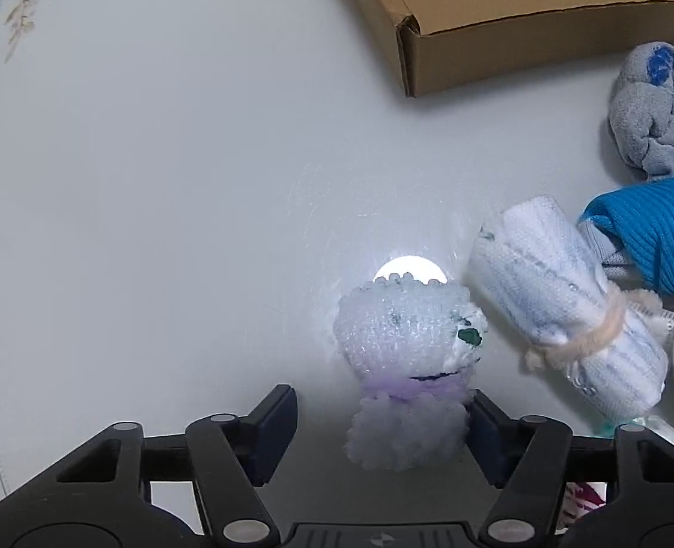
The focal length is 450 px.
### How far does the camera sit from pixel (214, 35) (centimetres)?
Looks like 19.3 centimetres.

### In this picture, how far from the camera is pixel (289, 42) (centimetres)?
Roughly 18.5 centimetres.

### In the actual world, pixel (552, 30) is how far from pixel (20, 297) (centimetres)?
Roughly 26.9 centimetres in a straight line.

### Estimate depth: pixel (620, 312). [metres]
Pixel (620, 312) sits about 0.119 metres away.

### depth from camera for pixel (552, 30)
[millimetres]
Somewhere near 137 millimetres.

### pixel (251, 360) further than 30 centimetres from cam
no

